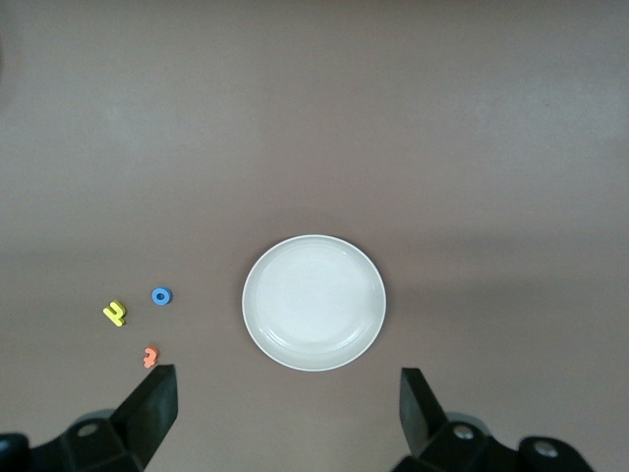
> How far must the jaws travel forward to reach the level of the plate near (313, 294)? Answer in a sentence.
The forward distance from the fingertips along the gripper's pointing direction to the plate is 0.374m.
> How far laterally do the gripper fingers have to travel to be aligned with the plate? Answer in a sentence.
I need to move sideways to line up with the plate, and the move is 0.009m to the right.
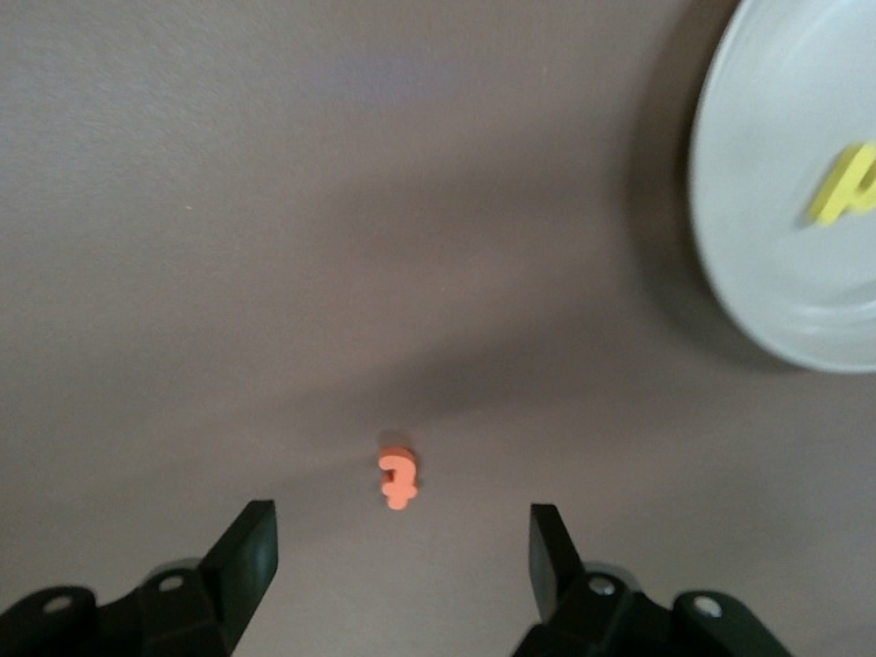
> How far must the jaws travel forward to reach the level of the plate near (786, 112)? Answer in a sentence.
The forward distance from the fingertips along the gripper's pointing direction to the plate is 0.063m.
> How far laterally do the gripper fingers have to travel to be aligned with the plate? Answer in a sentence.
I need to move sideways to line up with the plate, and the move is 0.150m to the right.
